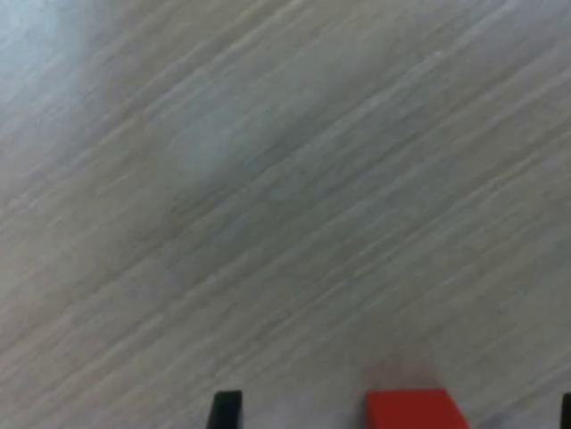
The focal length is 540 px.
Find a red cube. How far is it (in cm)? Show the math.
Pixel: (391, 408)
Edge pixels: (367, 409), (458, 409)
Size in the image = 458 - 367 = 91 px
Real size ≈ 2.7 cm
Distance = focal length × real size / size in the image = 540 × 2.7 / 91 = 16.0 cm
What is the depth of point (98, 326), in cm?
17.5
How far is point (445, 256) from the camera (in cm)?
17.1
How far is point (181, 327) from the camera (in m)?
0.175
